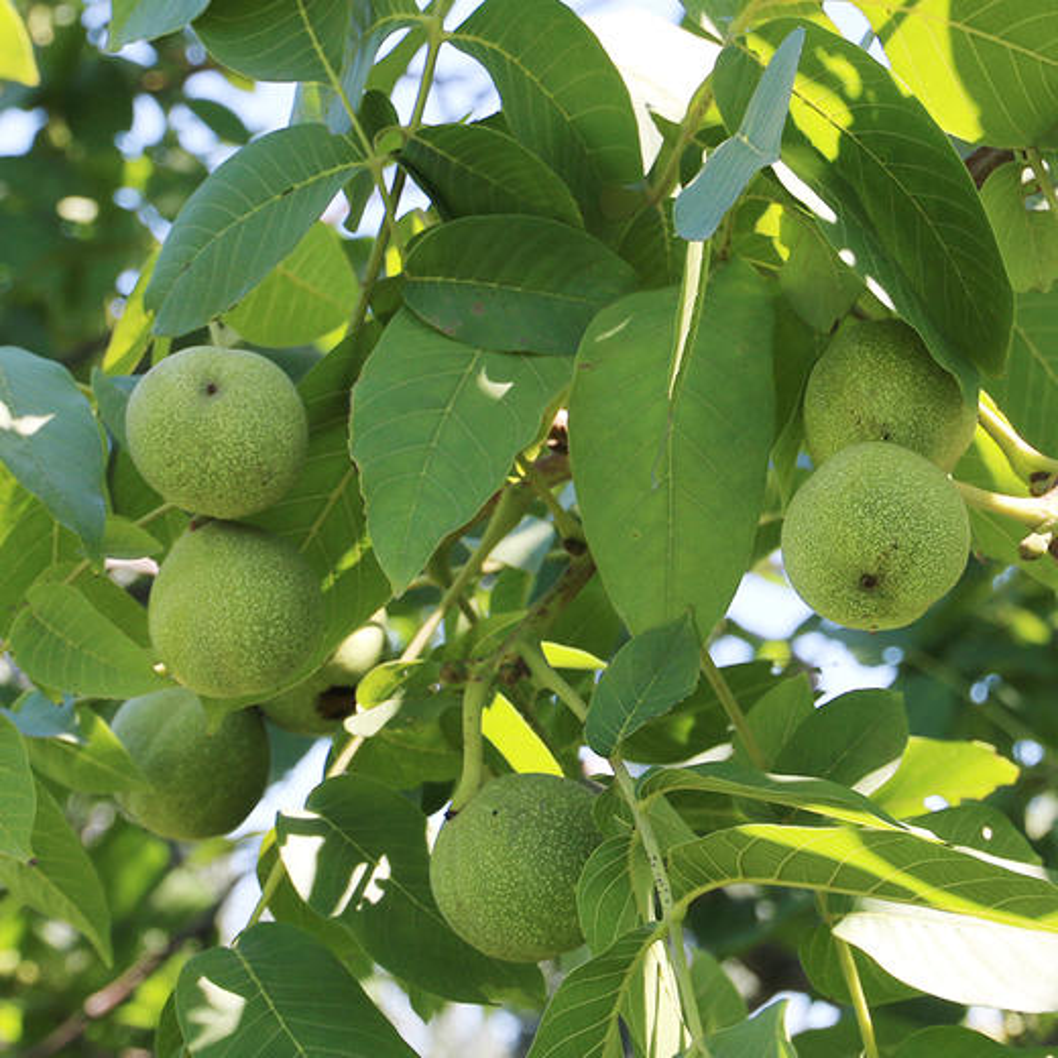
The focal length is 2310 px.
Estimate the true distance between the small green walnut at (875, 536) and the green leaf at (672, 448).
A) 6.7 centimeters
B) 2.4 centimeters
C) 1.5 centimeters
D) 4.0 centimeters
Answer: A) 6.7 centimeters
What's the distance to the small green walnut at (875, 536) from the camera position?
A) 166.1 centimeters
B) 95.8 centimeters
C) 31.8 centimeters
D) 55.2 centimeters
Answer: D) 55.2 centimeters
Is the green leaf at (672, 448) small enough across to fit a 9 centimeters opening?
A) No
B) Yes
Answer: B) Yes
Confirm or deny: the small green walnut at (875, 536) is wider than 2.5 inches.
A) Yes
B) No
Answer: B) No
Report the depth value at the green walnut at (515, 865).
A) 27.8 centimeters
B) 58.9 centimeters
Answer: B) 58.9 centimeters
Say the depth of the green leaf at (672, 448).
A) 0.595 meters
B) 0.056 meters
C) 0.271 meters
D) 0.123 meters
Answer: A) 0.595 meters
